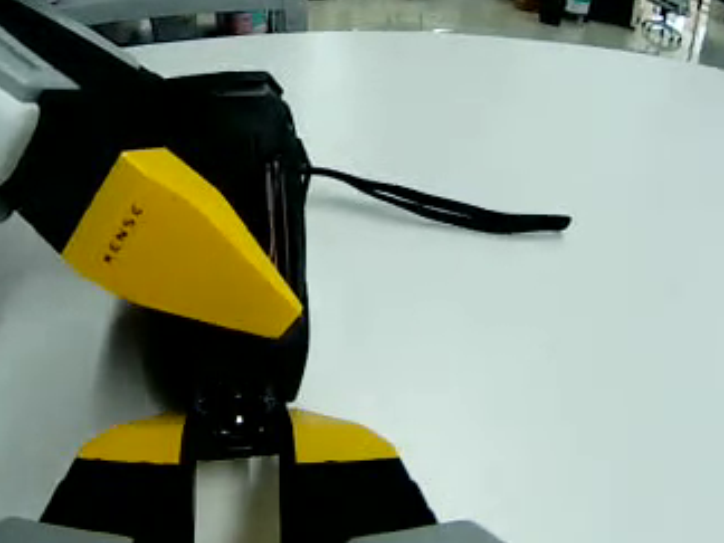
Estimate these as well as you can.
**How far does point [434, 226] lie from the point of view of this shot?
(1) 4.5 in
(2) 8.9 in**
2

**Looking at this photo, would you say point [356, 128] is nearer to the camera than point [642, 90]?
(1) No
(2) Yes**
2

**Which is nearer to the camera, would you say: point [222, 92] or point [586, 157]?
(1) point [586, 157]
(2) point [222, 92]**
2

**Between point [434, 226] and point [345, 463], what's the distance?
(1) 8.9 in
(2) 6.0 in
(3) 13.0 in**
2

